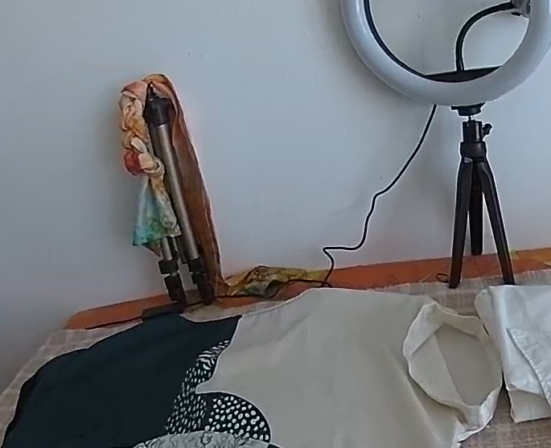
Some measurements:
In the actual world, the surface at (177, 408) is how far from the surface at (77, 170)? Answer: About 0.435 metres.
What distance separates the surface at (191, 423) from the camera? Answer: About 0.467 metres.
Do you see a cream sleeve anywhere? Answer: Yes.
